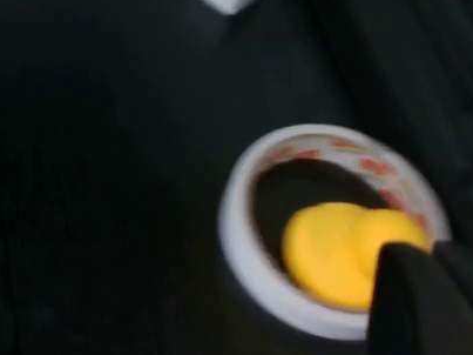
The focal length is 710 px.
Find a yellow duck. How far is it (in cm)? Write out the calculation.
Position in the image: (336, 252)
Opposite edges: (303, 290), (383, 208)
Size in the image = √((383 − 303)² + (290 − 208)²) = 115 px
Real size ≈ 4.7 cm
Depth = focal length × real size / size in the image = 710 × 4.7 / 115 = 29.0 cm
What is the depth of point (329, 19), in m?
0.397
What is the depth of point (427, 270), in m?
0.103
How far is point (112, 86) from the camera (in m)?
0.350
